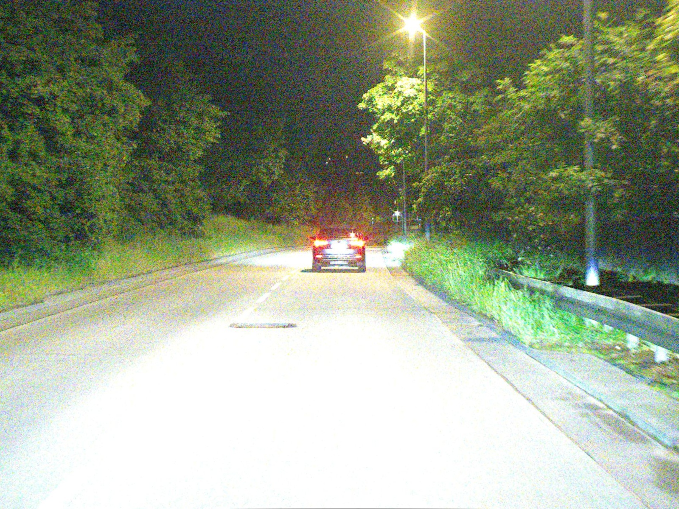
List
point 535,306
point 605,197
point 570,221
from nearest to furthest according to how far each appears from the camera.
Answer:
1. point 605,197
2. point 535,306
3. point 570,221

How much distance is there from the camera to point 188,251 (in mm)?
48230

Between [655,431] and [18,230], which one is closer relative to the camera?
[655,431]

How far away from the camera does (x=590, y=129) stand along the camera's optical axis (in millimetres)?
17436

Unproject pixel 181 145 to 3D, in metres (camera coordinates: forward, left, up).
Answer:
(51.52, 5.60, 3.84)

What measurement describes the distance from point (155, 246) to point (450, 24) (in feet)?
52.6

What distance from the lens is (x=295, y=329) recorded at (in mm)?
20558

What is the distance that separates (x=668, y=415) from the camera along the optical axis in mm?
10901

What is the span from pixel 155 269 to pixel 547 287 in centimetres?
2166

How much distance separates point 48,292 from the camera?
2666 centimetres

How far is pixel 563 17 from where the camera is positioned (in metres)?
28.3

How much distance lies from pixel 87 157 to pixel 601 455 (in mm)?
22442

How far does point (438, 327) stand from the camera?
2086cm

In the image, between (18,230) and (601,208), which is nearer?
(601,208)

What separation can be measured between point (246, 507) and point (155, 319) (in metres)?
14.9

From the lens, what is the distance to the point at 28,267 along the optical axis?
88.5 feet

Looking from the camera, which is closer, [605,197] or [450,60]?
[605,197]

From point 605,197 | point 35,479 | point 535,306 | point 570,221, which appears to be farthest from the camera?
point 570,221

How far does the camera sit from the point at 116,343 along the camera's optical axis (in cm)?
1802

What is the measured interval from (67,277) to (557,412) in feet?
60.1

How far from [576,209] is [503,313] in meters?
3.16

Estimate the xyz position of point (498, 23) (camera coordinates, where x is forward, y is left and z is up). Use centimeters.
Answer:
(5423, -591, 857)

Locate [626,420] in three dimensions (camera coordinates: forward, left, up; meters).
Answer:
(11.12, -2.20, -1.26)
